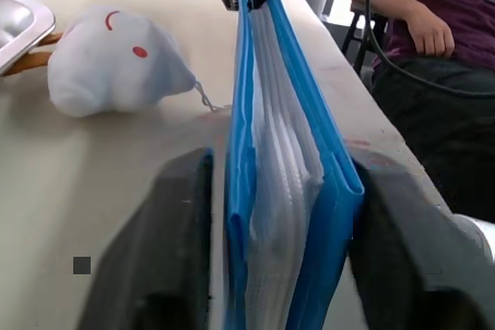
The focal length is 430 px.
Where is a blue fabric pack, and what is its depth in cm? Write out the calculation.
Location: (294, 190)
Opposite edges: (226, 179), (360, 183)
Apparent span = √((360 - 226)² + (183 - 179)²) = 134 px
Real span ≈ 2.5 cm
Depth = focal length · real span / apparent span = 430 · 2.5 / 134 = 8.0 cm
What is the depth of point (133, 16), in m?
0.231
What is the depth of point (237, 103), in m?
0.110
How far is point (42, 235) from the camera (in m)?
0.153
